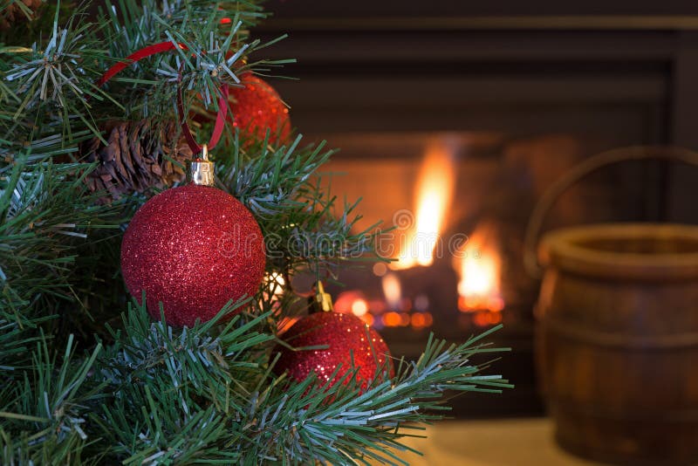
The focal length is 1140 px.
the gold ornament cap at (201, 168) width (real) (mm)	13
true distance the pine cone at (136, 159) to the gold ornament cap at (201, 168) (mm)	46
the gold ornament cap at (201, 168) major axis length (mm)	20
width across the pine cone at (136, 159) (mm)	38
gripper opening for the large red bauble at (191, 254) (mm)	70
